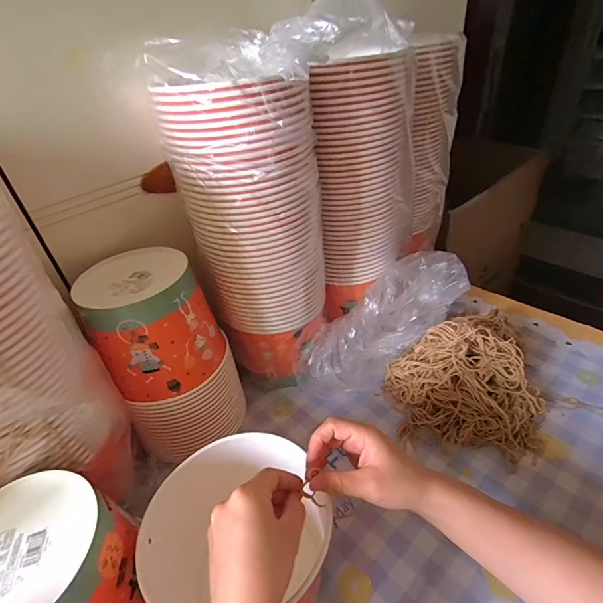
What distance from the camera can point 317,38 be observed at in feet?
1.047

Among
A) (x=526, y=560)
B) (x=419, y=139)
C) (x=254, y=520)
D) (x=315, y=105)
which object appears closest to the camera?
(x=254, y=520)

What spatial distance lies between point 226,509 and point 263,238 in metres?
0.277

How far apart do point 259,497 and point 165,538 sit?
12.4 centimetres

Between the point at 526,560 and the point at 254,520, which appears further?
the point at 526,560

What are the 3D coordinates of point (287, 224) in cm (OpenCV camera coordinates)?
(-1.6, -9.0, 43.7)

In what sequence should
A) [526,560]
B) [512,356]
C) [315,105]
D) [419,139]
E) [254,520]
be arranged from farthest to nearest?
1. [419,139]
2. [512,356]
3. [315,105]
4. [526,560]
5. [254,520]

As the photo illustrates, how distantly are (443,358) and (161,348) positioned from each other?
0.376 metres

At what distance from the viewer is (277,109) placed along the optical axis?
361 millimetres

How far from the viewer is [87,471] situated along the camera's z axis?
15.14 inches

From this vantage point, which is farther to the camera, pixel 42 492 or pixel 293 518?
pixel 42 492

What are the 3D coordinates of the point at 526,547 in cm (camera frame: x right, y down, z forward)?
(19.4, 21.1, 32.3)

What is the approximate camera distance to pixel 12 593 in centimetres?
27.3

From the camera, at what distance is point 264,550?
0.837ft

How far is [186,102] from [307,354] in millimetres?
364

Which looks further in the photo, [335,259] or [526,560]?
[335,259]

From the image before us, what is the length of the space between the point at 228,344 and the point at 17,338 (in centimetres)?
26.2

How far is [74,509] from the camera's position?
12.29 inches

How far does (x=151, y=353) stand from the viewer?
0.420 meters

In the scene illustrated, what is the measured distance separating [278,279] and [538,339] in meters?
0.489

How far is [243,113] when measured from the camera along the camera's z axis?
352mm

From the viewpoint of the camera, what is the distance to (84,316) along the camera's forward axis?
40.6 cm

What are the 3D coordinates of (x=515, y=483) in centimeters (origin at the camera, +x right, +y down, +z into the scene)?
(26.3, 22.4, 46.3)
